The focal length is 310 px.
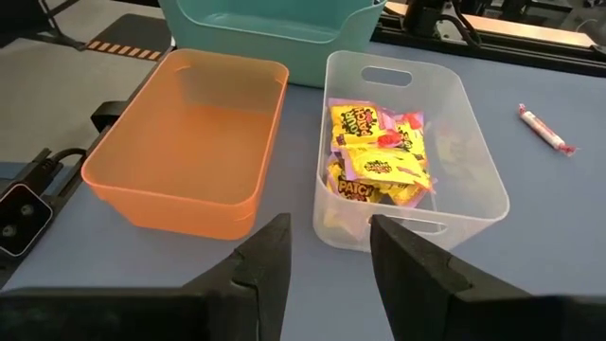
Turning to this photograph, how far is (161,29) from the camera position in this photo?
2.007 metres

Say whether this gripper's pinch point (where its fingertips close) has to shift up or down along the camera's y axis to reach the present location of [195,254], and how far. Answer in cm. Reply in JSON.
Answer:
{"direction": "down", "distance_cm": 4.9}

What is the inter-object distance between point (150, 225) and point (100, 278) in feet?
0.167

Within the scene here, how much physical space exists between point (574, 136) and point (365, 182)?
1.096 feet

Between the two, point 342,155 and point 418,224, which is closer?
point 418,224

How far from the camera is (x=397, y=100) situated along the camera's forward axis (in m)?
0.359

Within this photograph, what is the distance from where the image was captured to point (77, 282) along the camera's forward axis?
0.229m

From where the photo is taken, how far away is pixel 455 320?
57 millimetres

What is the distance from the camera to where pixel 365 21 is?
13.03 inches

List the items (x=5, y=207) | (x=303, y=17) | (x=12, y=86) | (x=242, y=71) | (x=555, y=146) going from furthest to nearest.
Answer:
(x=12, y=86) > (x=303, y=17) > (x=555, y=146) > (x=242, y=71) > (x=5, y=207)

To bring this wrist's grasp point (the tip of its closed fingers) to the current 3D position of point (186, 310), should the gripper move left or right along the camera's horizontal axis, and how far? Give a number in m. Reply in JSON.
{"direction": "left", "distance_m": 0.024}

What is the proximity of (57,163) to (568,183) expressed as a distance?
52.5 cm

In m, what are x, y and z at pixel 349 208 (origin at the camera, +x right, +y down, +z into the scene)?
(0.031, 0.025, 0.210)

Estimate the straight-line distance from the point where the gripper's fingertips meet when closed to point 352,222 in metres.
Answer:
0.121

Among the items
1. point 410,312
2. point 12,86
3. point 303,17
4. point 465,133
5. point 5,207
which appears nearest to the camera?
point 410,312

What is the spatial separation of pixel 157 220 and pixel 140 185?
62mm

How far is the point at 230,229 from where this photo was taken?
24.0 cm

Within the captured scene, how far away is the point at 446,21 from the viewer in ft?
1.740

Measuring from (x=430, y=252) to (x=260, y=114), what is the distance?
1.028 ft

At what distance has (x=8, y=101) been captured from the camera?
4.810 ft

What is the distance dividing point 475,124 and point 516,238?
0.122 meters

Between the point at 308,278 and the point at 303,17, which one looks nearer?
the point at 308,278

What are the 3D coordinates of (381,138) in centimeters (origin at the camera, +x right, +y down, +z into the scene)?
(8.1, -3.6, 32.7)

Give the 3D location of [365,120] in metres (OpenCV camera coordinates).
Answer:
(0.066, -0.056, 0.332)

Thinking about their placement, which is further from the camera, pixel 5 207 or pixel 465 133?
pixel 465 133

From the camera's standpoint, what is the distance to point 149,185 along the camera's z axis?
0.289 metres

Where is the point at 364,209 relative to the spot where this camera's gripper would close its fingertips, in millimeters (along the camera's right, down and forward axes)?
(30, 7, 100)
